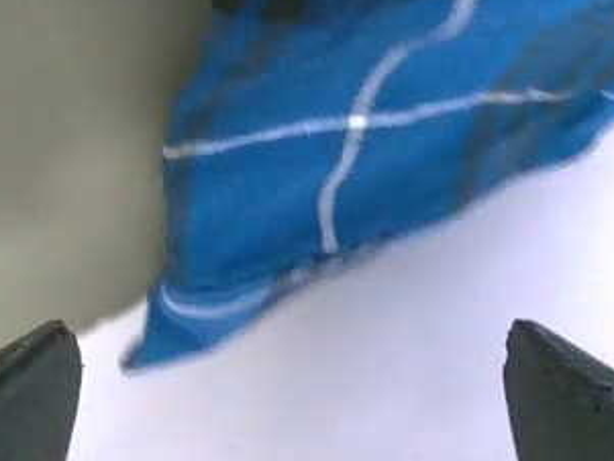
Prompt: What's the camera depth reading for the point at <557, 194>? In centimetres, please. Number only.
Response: 23.4

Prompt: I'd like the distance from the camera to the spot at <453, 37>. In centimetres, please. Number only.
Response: 15.1

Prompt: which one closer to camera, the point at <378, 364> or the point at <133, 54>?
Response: point at <133, 54>

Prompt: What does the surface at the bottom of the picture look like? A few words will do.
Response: a plain, pale white surface

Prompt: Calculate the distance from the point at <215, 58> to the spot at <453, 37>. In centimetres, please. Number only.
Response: 4.5

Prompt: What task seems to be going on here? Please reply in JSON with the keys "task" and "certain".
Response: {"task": "possibly handling or folding a piece of fabric", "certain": false}

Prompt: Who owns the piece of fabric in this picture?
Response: I can't tell from the photo who owns the fabric.

